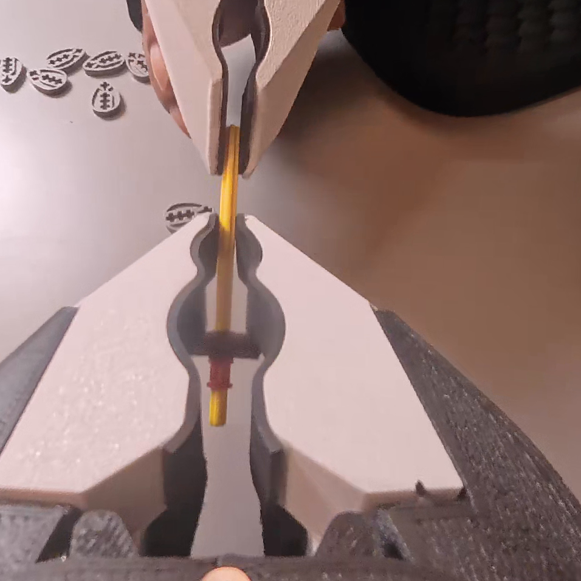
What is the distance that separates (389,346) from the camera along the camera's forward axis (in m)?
0.091

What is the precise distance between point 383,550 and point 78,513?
3.8 centimetres

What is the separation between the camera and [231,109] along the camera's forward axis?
24.8 centimetres

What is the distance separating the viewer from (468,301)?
216mm

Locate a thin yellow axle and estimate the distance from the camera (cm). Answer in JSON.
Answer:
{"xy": [227, 268], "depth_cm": 13.7}

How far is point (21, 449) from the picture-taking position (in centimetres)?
6.6

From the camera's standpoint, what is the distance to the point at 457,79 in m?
0.253

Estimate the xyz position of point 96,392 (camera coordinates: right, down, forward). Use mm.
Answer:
(-31, 16, 76)

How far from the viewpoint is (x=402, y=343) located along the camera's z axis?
0.092 meters

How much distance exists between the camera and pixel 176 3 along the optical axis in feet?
0.433

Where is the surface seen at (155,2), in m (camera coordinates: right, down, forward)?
(-0.040, -0.085, 0.134)

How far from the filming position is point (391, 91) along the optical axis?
269 millimetres

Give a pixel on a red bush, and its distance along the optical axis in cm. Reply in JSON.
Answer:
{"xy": [219, 375], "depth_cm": 13.5}
